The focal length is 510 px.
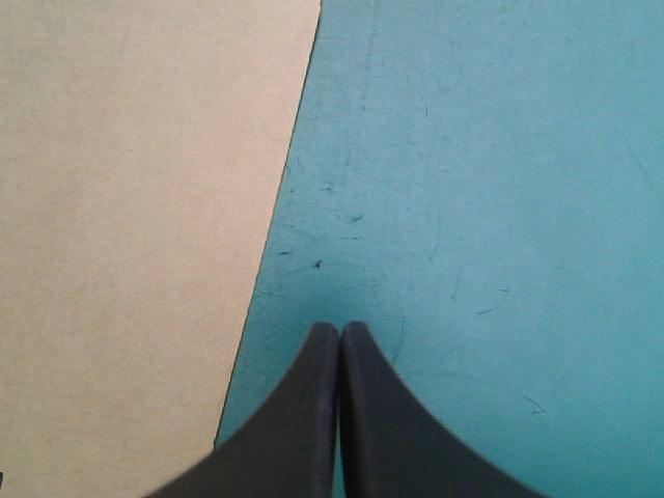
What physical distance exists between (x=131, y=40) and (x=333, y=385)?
0.859ft

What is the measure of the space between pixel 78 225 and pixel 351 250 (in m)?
0.15

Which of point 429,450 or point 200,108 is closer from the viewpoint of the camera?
point 429,450

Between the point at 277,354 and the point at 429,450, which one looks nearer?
the point at 429,450

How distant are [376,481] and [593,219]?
0.873 ft

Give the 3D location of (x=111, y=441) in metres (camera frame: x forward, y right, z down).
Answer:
(0.264, -0.112, 0.111)

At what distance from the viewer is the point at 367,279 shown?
0.913 ft

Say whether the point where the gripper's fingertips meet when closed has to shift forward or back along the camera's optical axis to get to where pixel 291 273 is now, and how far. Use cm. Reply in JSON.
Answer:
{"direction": "forward", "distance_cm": 15.5}

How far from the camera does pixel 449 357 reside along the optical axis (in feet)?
0.90

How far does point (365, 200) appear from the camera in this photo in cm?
28.3

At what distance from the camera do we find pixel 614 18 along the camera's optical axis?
29.9cm

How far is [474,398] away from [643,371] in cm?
9.3

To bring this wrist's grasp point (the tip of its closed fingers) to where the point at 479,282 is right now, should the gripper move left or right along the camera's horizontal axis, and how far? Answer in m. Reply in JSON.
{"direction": "right", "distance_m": 0.080}

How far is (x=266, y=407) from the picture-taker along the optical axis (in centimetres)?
8.3

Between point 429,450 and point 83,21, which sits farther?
point 83,21

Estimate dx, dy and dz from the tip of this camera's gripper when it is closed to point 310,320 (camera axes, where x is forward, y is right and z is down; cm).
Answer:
(15.2, -1.2, 1.9)

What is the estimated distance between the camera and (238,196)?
0.28 meters

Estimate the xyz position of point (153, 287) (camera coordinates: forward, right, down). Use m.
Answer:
(0.274, -0.095, 0.034)

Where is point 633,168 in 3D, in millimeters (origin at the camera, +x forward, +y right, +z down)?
(289, 169, -31)

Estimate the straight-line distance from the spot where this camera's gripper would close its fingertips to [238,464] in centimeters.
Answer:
5.8

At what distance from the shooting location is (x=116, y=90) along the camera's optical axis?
0.29 meters

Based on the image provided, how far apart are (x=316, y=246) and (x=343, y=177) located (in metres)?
0.04

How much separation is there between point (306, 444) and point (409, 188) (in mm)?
224

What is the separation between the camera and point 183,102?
286 mm

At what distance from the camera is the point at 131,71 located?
11.31 inches
